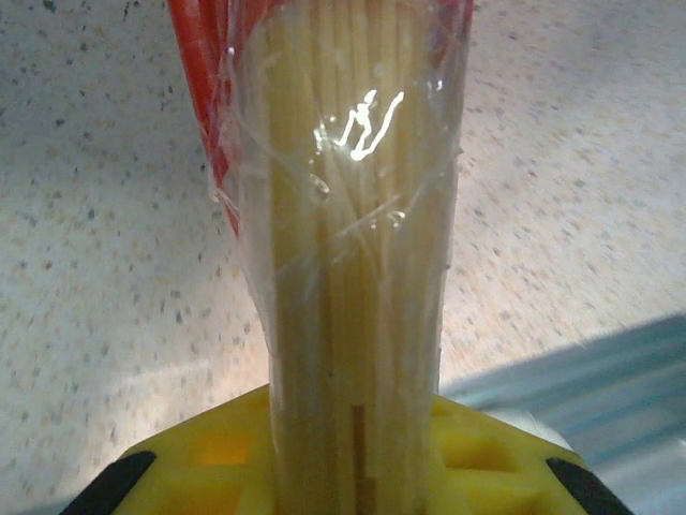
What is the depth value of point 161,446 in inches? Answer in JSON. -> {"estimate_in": 2.5}
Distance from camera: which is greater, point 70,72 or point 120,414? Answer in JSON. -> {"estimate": "point 120,414"}
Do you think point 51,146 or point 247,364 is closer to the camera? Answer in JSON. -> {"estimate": "point 51,146"}
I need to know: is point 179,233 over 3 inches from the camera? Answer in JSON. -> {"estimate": true}
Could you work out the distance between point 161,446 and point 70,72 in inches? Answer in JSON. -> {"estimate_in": 5.9}
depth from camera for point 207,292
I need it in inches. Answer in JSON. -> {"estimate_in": 7.1}
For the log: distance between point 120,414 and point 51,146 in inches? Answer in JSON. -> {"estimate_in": 4.4}
